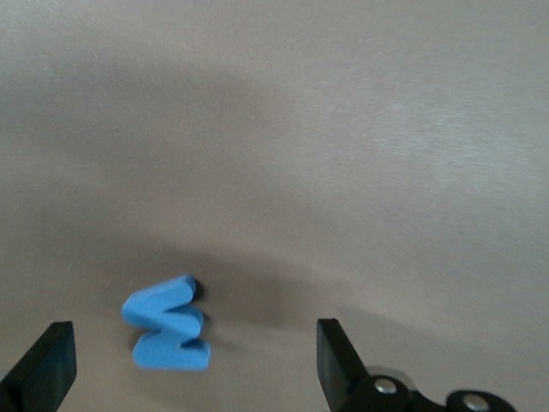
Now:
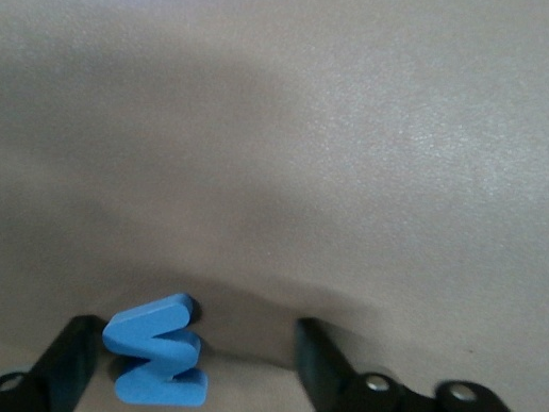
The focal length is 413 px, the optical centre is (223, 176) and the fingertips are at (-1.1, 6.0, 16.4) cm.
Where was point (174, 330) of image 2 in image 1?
[180, 305]
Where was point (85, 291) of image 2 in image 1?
[104, 272]
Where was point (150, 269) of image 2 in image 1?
[160, 255]
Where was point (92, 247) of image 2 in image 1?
[110, 236]
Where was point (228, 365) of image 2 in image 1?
[227, 335]
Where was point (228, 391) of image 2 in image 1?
[228, 356]
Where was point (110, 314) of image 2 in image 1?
[127, 293]
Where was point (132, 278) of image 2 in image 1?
[146, 261]
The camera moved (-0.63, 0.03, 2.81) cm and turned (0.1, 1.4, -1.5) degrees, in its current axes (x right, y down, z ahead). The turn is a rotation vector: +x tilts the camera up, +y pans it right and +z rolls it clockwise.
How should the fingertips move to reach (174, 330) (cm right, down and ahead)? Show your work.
Match in image 1: (180, 305)
Lens distortion: small
With the camera's turn undone = (180, 305) rotated by (-0.1, -1.4, 1.5) degrees = (166, 305)
Parallax in y = 305 - 330 = -25 px
Pixels from centre = 305 - 176 = 129 px
Depth = (focal length * move down - pixels from centre * move ahead) / parallax = (413 * 0.03 - 129 * 2.81) / (-25) = (12.39 - 362.49) / (-25) = -350.1 / (-25) = 14.0 cm
Right of the camera = (x - centre x) * depth / focal length = (174 - 223) * 14.0 / 413 = -1.7 cm
Down from the camera = (y - centre y) * depth / focal length = (330 - 176) * 14.0 / 413 = 5.2 cm
Offset = (right, down, depth) - fingertips = (-1.7, 5.2, 14.0) - (-1.1, 6.0, 16.4) = (-0.6, -0.8, -2.4) cm
Would the fingertips close on that exact spot? maybe
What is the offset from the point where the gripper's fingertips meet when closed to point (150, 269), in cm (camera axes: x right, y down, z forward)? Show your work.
Match in image 1: (160, 255)
Lens distortion: small
With the camera's turn undone = (160, 255) rotated by (-0.1, -1.4, 1.5) degrees = (148, 254)
Parallax in y = 254 - 269 = -15 px
Pixels from centre = 254 - 176 = 78 px
Depth = (focal length * move down - pixels from centre * move ahead) / parallax = (413 * 0.03 - 78 * 2.81) / (-15) = (12.39 - 219.18) / (-15) = -206.79 / (-15) = 13.8 cm
Right of the camera = (x - centre x) * depth / focal length = (150 - 223) * 13.8 / 413 = -2.4 cm
Down from the camera = (y - centre y) * depth / focal length = (269 - 176) * 13.8 / 413 = 3.1 cm
Offset = (right, down, depth) - fingertips = (-2.4, 3.1, 13.8) - (-1.1, 6.0, 16.4) = (-1.3, -2.9, -2.6) cm
Would the fingertips close on that exact spot? no
